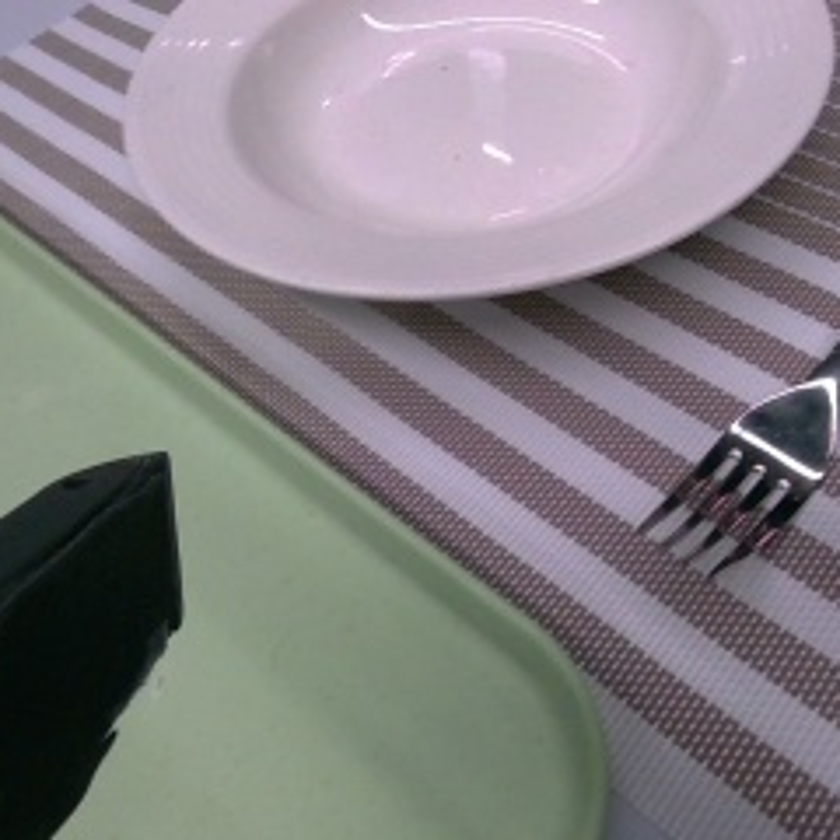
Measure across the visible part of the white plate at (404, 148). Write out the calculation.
Real span ≈ 18.2 cm
Edges: (127, 150), (792, 150)
Span in pixels = 792 - 127 = 665 px
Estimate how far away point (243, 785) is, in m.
0.15
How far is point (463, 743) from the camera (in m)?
0.15
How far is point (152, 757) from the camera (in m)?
0.16
